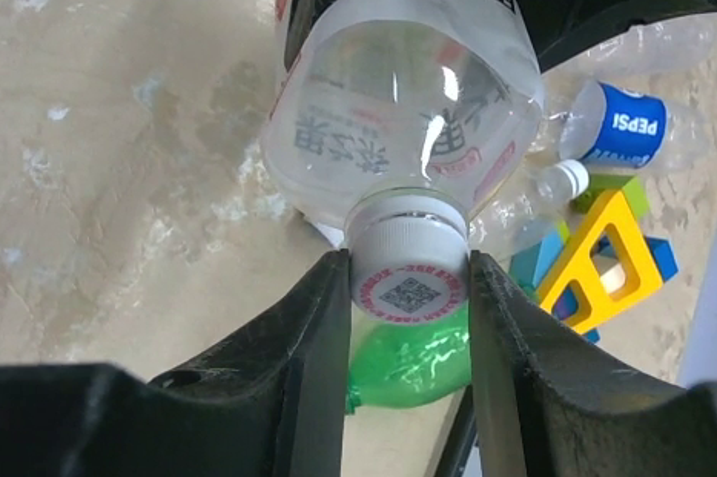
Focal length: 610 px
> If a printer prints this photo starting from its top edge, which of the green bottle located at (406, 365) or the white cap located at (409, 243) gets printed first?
the white cap
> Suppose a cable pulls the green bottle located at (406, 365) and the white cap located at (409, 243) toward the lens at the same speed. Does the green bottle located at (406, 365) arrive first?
no
